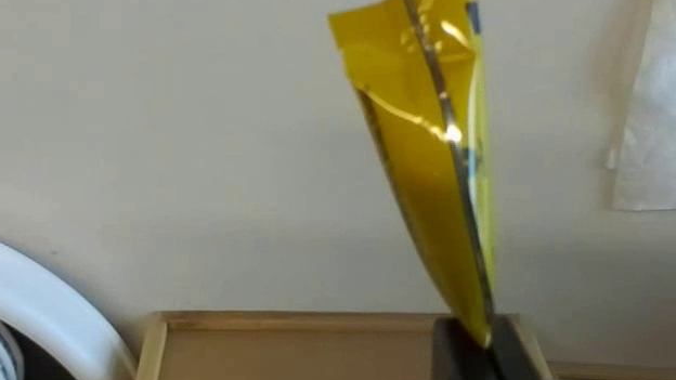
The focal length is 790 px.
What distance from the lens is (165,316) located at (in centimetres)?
33.7

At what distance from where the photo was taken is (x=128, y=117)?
0.961ft

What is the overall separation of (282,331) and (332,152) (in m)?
0.086

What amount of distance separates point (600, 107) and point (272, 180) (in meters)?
0.126

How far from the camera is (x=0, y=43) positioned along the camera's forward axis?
278 mm

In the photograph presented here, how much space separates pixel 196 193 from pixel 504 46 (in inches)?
4.99

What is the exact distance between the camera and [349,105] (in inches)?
11.58

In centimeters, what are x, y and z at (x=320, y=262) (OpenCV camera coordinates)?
(-0.7, 3.0, 32.8)

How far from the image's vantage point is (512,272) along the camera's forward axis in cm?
33.5

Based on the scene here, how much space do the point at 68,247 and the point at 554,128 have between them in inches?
7.72

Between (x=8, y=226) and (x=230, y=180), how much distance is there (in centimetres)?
9.1

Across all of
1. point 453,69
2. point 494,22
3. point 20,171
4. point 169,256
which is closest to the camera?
point 453,69

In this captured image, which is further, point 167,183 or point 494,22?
point 167,183

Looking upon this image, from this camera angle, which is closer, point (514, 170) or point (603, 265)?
point (514, 170)

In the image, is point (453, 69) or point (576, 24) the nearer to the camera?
point (453, 69)

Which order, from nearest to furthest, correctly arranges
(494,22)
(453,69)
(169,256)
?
(453,69), (494,22), (169,256)

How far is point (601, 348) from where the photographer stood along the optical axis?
358 mm

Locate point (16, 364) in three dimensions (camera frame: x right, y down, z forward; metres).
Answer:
(-0.128, 0.070, 0.311)

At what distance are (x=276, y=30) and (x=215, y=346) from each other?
0.134 meters

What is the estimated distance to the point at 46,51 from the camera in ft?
0.917

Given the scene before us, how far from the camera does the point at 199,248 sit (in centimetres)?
32.3

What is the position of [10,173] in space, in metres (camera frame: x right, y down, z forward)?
(-0.124, -0.006, 0.302)

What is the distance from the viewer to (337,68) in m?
0.287
